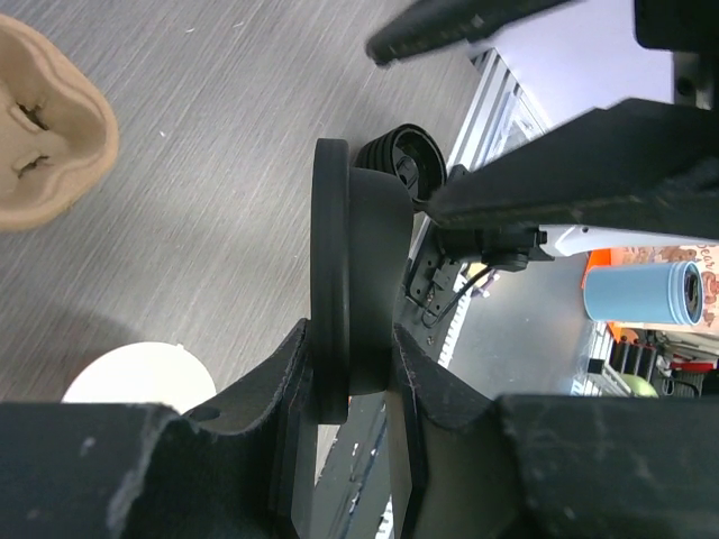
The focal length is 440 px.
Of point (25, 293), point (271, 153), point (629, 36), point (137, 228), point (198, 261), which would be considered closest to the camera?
point (25, 293)

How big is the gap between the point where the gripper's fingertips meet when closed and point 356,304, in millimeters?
42

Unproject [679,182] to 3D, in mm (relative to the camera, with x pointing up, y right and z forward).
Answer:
(21, 73, 101)

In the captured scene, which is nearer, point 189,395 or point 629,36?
point 189,395

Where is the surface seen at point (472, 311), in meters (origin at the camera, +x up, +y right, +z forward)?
(-0.055, 0.154, 0.608)

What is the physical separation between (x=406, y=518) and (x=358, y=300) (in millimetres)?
49

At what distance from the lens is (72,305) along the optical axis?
314 millimetres

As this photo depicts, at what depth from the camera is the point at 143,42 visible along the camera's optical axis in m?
0.348

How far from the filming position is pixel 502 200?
4.80 inches

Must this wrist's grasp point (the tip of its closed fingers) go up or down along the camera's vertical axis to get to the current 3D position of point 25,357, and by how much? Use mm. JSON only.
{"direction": "down", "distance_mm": 40}

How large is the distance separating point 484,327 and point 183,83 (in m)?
0.478

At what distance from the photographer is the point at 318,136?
0.454 m

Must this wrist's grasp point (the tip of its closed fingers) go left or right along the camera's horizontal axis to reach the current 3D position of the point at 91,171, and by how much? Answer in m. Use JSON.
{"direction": "left", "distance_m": 0.161}

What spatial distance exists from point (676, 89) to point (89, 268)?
0.355m

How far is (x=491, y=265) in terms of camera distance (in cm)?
48.7

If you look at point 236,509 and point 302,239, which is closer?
point 236,509

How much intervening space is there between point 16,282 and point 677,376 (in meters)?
4.199

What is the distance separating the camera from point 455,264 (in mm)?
566

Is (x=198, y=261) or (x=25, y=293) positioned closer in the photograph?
(x=25, y=293)

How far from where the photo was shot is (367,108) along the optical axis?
0.498 meters

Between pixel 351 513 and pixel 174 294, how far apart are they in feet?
0.983

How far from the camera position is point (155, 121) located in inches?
13.90

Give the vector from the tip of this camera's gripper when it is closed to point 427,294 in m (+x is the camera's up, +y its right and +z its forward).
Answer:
(-0.010, 0.085, 0.389)

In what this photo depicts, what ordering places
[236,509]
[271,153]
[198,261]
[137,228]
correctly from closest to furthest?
[236,509] → [137,228] → [198,261] → [271,153]

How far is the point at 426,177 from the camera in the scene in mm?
488

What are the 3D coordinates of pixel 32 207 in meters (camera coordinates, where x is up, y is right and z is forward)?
(0.037, -0.187, 0.249)

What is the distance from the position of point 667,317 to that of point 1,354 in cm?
87.1
